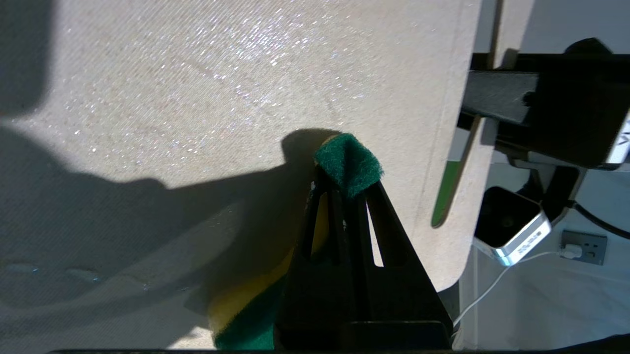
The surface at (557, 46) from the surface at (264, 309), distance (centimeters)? 47.8 centimeters
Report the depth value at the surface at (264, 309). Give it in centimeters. 12.3 centimeters
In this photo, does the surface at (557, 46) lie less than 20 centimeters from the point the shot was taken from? no
